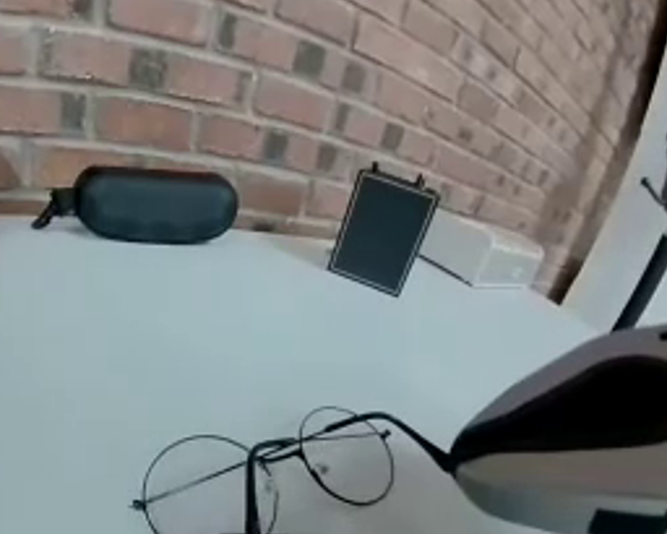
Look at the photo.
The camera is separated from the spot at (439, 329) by 40 cm.
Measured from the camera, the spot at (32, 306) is 21 cm away.
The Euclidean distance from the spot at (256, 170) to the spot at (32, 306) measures 35 cm.
